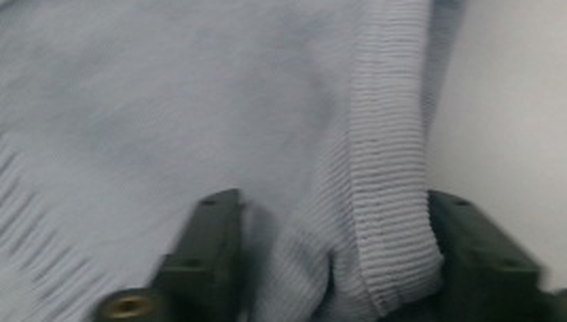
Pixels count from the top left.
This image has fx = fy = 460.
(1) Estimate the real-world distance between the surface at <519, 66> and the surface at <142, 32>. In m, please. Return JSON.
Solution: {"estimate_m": 0.117}
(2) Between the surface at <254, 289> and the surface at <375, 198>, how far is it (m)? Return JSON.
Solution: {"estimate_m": 0.032}
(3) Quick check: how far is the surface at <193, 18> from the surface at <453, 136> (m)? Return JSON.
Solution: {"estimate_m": 0.087}
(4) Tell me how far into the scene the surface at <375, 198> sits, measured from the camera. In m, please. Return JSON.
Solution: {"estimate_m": 0.081}
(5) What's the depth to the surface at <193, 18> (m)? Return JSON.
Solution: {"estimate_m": 0.149}
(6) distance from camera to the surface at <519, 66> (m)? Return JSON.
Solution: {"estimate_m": 0.139}
